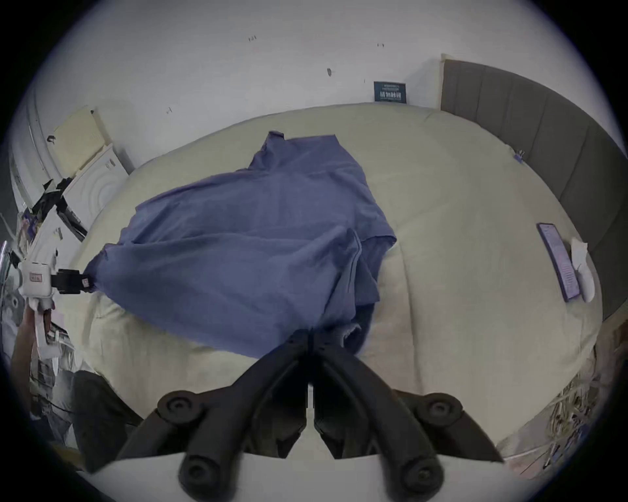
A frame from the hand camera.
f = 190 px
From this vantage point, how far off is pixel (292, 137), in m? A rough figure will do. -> approximately 0.47 meters
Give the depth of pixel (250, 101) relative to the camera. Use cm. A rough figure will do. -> approximately 74 centimeters
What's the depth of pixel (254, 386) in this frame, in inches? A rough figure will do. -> approximately 2 inches
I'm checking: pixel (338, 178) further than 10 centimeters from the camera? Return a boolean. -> true
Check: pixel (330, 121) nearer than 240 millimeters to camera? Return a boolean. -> false
